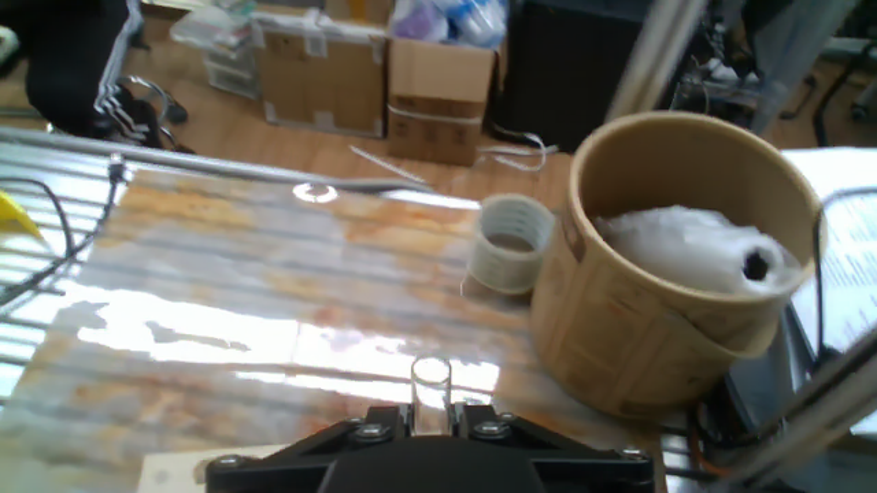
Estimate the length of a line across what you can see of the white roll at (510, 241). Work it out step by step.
Physical size ≈ 10.8 cm
Opposite edges: (498, 290), (522, 196)
Apparent size = √((522 − 498)² + (290 − 196)²) = 97 px
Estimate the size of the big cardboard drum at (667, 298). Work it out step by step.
Physical size ≈ 27.7 cm
Opposite edges: (632, 416), (720, 122)
Apparent size = √((720 − 632)² + (416 − 122)²) = 307 px
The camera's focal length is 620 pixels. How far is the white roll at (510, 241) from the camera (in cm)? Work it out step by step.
Distance = focal length × physical size ÷ apparent size = 620 × 10.8 ÷ 97 = 69.0 cm
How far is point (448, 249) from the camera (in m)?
0.711
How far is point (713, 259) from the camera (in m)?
0.445
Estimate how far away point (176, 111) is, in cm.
194.9
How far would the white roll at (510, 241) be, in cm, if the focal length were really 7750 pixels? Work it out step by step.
Distance = focal length × physical size ÷ apparent size = 7750 × 10.8 ÷ 97 = 862.9 cm
